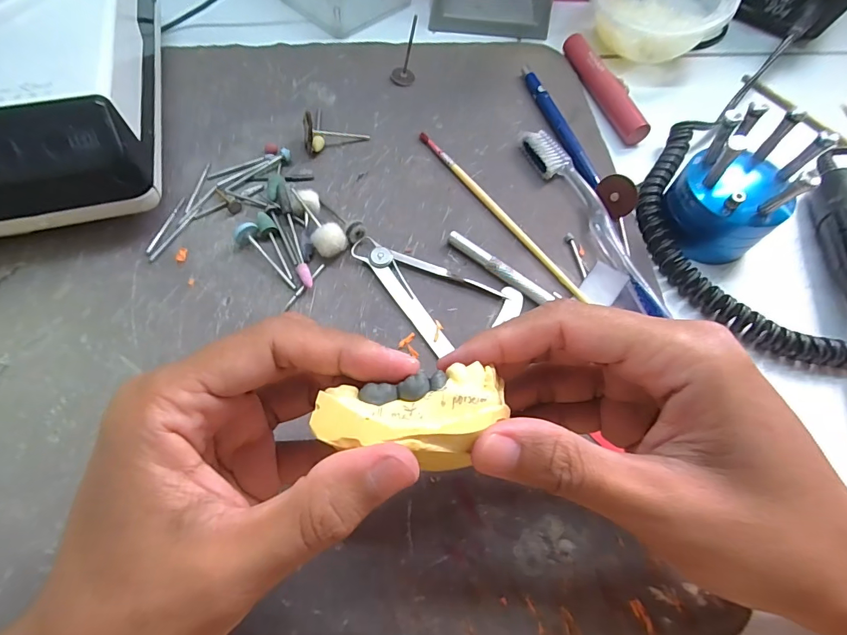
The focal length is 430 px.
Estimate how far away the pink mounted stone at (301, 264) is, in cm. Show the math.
Edge pixels: (286, 215), (311, 287)
Real size ≈ 4.3 cm
Size in the image = sqrt((311 - 286)^2 + (287 - 215)^2) = 76 px
Depth = focal length * real size / size in the image = 430 * 4.3 / 76 = 24.3 cm
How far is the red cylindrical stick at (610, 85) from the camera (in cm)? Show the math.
Edge pixels: (570, 35), (641, 141)
Real size ≈ 9.3 cm
Size in the image = sqrt((641 - 570)^2 + (141 - 35)^2) = 128 px
Depth = focal length * real size / size in the image = 430 * 9.3 / 128 = 31.2 cm
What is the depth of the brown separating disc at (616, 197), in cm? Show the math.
Edge pixels: (608, 175), (629, 213)
Real size ≈ 2.6 cm
Size in the image = sqrt((629 - 608)^2 + (213 - 175)^2) = 43 px
Depth = focal length * real size / size in the image = 430 * 2.6 / 43 = 26.0 cm
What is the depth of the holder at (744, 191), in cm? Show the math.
Edge pixels: (805, 113), (687, 257)
Real size ≈ 10.4 cm
Size in the image = sqrt((805 - 687)^2 + (257 - 113)^2) = 186 px
Depth = focal length * real size / size in the image = 430 * 10.4 / 186 = 24.0 cm
